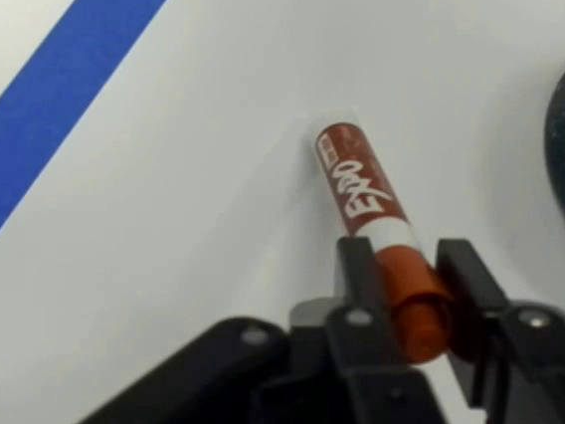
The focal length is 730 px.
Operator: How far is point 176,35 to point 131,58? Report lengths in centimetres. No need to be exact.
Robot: 2
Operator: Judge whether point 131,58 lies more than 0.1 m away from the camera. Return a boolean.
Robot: true
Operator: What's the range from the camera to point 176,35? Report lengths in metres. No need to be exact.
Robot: 0.25
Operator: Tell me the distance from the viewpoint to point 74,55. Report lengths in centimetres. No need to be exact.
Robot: 24
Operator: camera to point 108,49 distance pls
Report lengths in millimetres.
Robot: 240
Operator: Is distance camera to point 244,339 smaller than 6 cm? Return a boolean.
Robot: false
